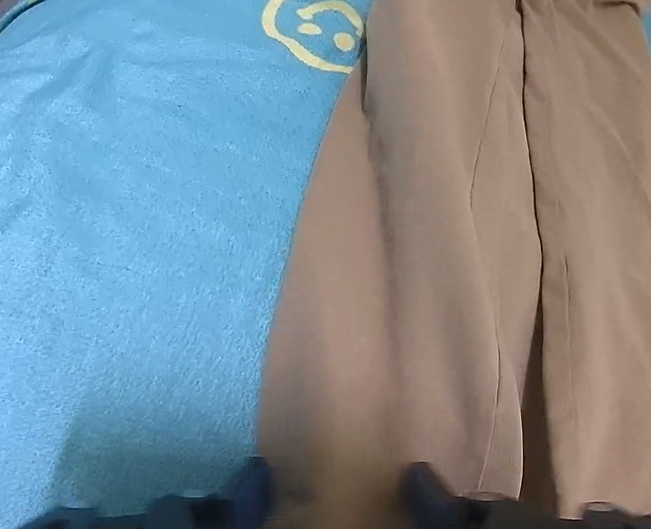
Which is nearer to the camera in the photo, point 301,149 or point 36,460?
point 36,460

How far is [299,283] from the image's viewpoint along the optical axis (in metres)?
0.184

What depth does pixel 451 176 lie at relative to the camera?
0.195 metres

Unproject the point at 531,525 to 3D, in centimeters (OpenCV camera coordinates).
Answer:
(3.7, 4.6, 8.0)

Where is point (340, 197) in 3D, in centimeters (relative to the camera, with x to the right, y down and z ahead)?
(0.6, -2.6, 20.2)

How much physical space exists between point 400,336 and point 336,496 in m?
0.057

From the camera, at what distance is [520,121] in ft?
0.881

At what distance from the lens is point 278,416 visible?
0.534ft

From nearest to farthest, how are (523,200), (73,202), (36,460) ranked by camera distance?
(36,460), (73,202), (523,200)

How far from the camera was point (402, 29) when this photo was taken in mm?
238

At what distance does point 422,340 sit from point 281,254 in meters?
0.061

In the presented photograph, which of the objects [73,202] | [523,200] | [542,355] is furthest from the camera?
[523,200]

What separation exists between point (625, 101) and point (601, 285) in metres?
0.177

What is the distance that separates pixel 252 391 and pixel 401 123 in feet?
0.401

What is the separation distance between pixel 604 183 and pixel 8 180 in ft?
0.973

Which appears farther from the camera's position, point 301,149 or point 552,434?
point 301,149

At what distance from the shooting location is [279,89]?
231mm

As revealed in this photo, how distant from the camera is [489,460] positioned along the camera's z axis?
0.485ft

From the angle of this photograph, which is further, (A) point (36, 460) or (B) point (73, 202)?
(B) point (73, 202)

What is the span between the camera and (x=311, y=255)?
0.619ft

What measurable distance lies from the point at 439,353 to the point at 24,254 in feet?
0.490

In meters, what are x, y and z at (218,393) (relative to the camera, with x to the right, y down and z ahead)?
(-0.035, 0.042, 0.166)

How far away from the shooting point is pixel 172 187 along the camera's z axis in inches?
7.62
